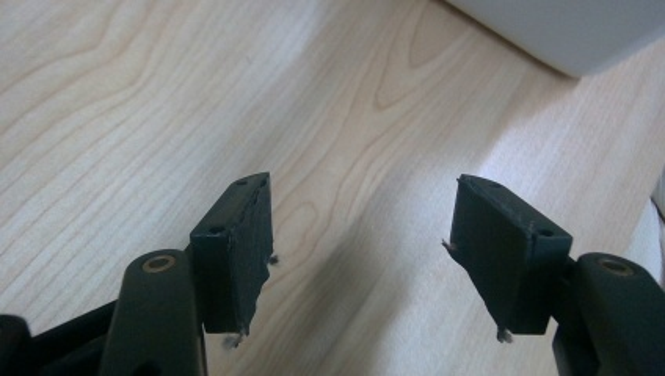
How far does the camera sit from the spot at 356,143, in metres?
0.149m
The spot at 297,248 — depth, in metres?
0.136m
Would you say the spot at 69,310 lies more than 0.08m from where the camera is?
yes
